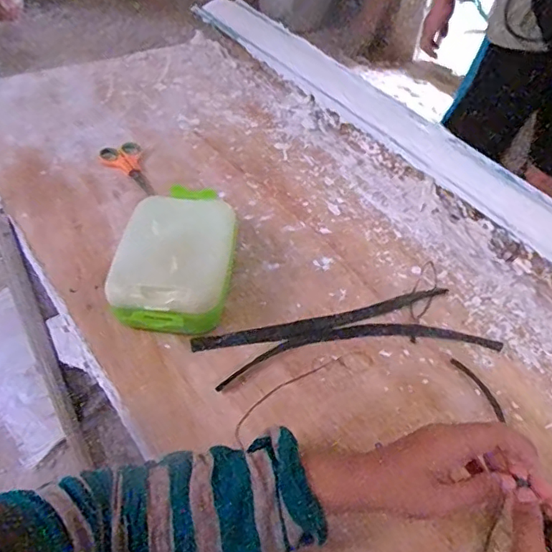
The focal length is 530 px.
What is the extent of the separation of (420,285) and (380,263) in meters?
0.055

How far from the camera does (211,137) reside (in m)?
0.807

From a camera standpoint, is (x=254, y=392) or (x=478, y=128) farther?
(x=478, y=128)

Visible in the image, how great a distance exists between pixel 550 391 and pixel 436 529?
0.668ft

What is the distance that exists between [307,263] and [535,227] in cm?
29.0

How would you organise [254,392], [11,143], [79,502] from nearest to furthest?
1. [79,502]
2. [254,392]
3. [11,143]

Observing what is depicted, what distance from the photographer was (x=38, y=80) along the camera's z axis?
874mm

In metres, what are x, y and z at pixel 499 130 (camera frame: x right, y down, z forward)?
(0.522, -0.339, 1.244)

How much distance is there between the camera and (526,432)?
0.513 metres

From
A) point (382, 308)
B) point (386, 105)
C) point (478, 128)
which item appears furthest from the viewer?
point (478, 128)

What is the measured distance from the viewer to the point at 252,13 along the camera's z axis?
1022mm

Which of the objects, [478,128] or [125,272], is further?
[478,128]

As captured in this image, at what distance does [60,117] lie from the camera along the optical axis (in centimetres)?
80.4

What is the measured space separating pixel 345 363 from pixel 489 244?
0.886 ft

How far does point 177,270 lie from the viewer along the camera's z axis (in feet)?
1.734

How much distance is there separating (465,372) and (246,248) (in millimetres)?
286

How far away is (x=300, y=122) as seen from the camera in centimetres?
85.4

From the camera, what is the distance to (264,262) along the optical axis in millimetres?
640

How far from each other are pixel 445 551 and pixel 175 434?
0.247 m

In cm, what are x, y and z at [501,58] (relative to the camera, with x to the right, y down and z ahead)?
(49.0, -47.3, 115.8)

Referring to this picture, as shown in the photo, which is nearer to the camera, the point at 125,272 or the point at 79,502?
the point at 79,502

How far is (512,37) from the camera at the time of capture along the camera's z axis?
1.109 meters

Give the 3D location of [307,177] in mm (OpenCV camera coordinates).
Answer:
(46, -141, 763)
